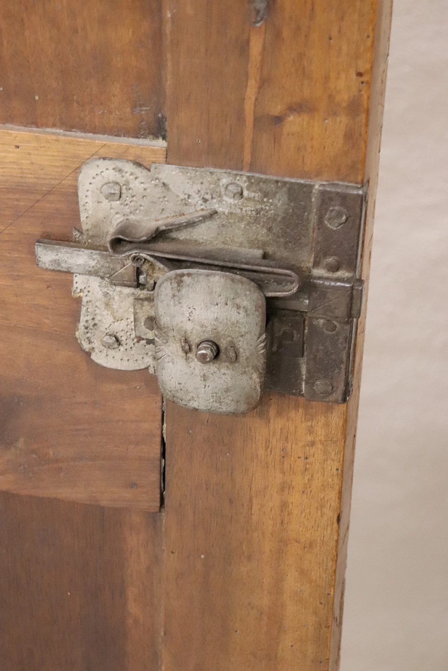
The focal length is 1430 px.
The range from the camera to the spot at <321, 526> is 957 mm.
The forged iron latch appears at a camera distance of 875 mm.
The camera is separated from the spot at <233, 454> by 962 mm.
